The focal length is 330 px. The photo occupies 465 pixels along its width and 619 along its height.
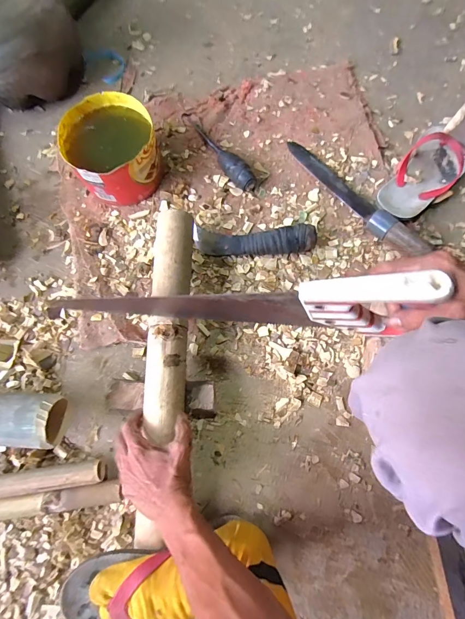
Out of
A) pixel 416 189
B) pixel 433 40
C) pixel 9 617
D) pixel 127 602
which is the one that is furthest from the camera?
pixel 433 40

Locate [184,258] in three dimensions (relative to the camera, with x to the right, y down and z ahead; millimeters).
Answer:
(-71, -76, 499)

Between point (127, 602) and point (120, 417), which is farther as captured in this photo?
point (120, 417)

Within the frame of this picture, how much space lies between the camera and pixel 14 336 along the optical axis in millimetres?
530

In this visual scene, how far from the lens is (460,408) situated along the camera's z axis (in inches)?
5.47

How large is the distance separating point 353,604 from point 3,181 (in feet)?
2.85

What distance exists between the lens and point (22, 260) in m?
0.57

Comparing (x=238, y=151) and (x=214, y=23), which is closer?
(x=238, y=151)

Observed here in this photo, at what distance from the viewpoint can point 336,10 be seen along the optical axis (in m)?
0.66

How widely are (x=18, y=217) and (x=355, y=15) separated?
2.490 feet

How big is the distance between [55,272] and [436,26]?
2.822ft

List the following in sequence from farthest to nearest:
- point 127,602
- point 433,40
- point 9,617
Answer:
point 433,40 > point 9,617 > point 127,602

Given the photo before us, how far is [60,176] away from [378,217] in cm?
56.2

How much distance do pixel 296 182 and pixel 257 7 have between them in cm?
43.2

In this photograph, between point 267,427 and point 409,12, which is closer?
point 267,427

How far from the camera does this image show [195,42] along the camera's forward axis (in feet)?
2.26

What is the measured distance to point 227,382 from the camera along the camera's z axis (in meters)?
0.52

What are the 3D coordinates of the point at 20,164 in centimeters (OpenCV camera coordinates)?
(-39.7, -27.1, 62.6)

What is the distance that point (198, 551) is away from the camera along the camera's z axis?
0.991 feet

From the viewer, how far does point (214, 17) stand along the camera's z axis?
0.70 metres

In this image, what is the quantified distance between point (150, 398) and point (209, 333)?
0.458ft

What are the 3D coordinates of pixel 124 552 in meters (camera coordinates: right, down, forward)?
(-0.125, 0.282, 0.387)

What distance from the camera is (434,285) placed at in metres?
0.27
